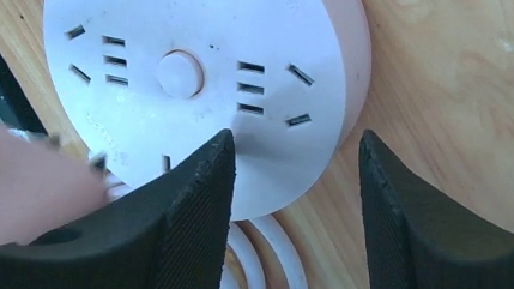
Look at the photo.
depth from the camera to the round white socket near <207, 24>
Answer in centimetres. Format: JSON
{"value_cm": 14.1}

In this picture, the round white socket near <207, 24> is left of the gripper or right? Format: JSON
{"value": "left"}

